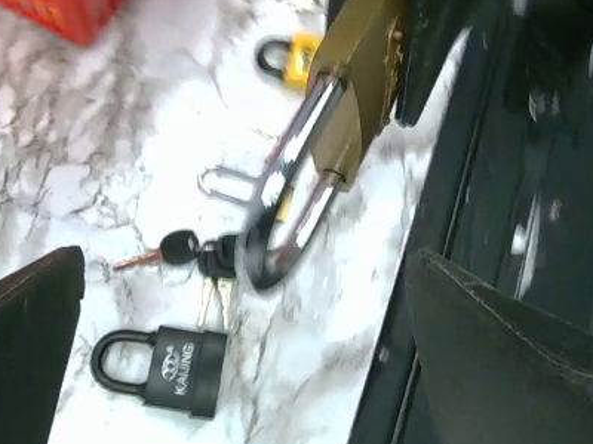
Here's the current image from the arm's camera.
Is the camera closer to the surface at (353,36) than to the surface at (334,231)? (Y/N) Y
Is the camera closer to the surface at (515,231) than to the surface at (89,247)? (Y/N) N
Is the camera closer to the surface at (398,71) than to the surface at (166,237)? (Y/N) Y
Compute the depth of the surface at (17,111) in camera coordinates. 43.3 cm
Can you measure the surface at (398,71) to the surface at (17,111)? 36.2 cm
